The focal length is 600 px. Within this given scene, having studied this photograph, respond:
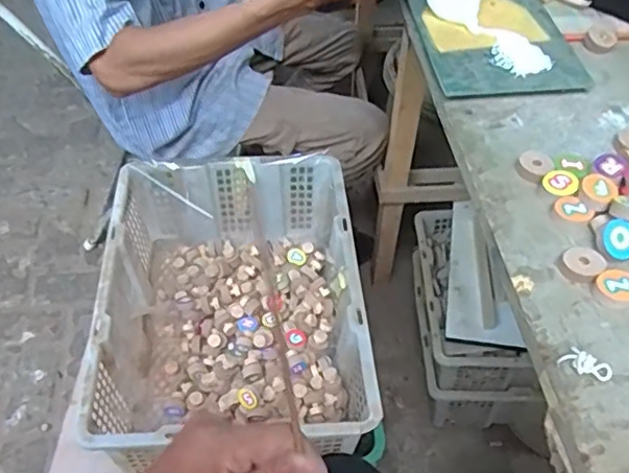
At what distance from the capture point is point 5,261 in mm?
1499

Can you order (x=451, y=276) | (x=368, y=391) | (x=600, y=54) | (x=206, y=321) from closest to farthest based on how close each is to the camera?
(x=600, y=54), (x=368, y=391), (x=206, y=321), (x=451, y=276)

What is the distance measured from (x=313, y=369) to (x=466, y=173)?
429mm

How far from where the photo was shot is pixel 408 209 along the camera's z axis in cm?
120.1

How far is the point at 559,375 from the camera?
40.3 cm

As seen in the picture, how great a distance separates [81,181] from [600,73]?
56.10 inches

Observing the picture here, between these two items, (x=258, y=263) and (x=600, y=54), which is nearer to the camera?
(x=600, y=54)

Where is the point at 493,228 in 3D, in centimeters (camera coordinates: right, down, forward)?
(14.4, -0.6, 48.8)

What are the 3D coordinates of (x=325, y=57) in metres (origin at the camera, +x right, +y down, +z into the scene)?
(0.025, -0.396, 1.364)

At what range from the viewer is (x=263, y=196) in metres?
1.032

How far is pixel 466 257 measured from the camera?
1080 millimetres

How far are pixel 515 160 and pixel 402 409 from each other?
792 mm

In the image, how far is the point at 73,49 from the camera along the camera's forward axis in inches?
29.21

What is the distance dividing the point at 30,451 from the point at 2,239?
622 millimetres

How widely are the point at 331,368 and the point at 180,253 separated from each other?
35.3 cm

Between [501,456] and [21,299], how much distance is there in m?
1.138

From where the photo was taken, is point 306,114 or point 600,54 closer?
point 600,54

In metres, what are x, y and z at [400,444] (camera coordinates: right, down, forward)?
(0.168, 0.407, 1.169)

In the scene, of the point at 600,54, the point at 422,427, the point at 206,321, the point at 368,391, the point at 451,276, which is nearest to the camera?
the point at 600,54

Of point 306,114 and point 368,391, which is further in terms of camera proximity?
point 306,114

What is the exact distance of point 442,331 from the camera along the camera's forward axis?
3.329 ft

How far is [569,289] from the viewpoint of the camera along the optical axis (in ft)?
1.480

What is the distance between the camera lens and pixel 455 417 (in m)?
1.170
